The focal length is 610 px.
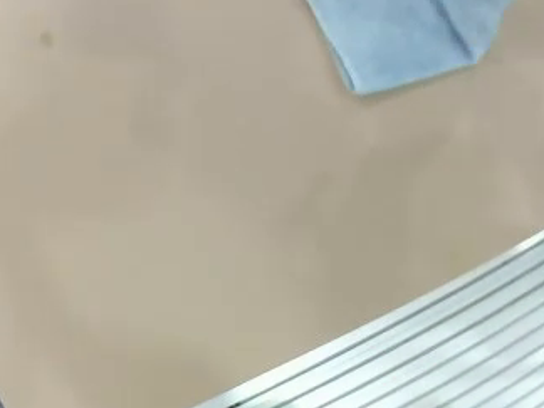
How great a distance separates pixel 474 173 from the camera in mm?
765

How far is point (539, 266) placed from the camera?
91.1cm

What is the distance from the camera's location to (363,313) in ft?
2.421

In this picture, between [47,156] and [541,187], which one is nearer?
[47,156]

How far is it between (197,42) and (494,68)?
393mm

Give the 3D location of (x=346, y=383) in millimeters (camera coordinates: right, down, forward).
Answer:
(115, 261, 869)

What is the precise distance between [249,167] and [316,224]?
106 mm

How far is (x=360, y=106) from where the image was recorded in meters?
0.756

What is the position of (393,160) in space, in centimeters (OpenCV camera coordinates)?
(15.3, -5.6, 75.5)

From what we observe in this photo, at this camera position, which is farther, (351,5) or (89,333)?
(351,5)

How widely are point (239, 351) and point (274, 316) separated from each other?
0.198ft

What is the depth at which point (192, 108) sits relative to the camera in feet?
2.414

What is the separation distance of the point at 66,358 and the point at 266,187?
32.3 cm

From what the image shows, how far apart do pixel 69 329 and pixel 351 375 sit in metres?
0.415

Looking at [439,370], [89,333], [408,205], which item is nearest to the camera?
[89,333]

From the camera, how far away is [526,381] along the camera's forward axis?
0.899 m

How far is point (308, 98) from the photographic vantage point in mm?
751

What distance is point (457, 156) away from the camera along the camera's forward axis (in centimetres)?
76.4

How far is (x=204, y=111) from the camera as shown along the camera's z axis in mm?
737

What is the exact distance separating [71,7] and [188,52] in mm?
166

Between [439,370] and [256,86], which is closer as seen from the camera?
[256,86]

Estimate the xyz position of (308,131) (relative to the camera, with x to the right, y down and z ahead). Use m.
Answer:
(0.045, -0.089, 0.747)

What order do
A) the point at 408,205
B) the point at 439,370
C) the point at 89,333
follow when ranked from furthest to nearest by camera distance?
the point at 439,370
the point at 408,205
the point at 89,333
